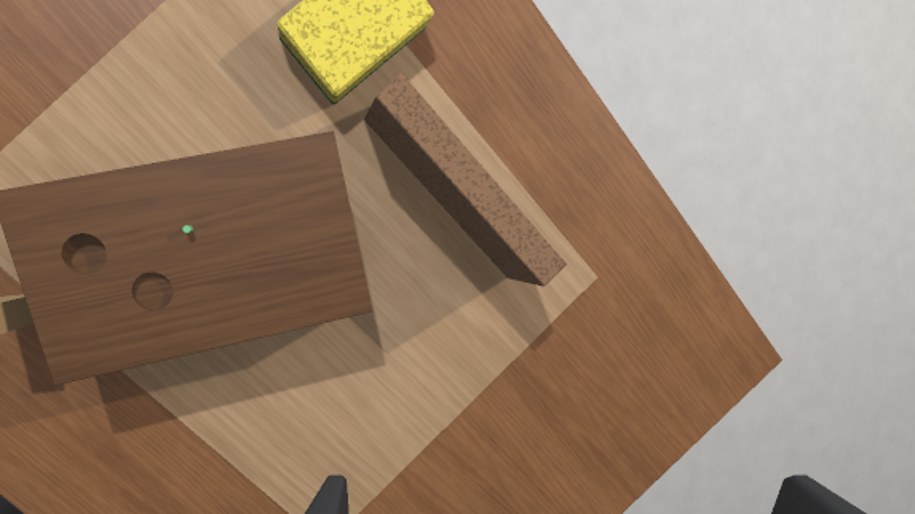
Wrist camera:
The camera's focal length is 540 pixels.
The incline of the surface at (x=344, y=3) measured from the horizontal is 0°.
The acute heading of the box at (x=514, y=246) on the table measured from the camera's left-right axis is 46°.
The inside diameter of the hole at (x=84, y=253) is 0.9 in.
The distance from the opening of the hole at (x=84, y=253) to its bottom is 0.3 in.
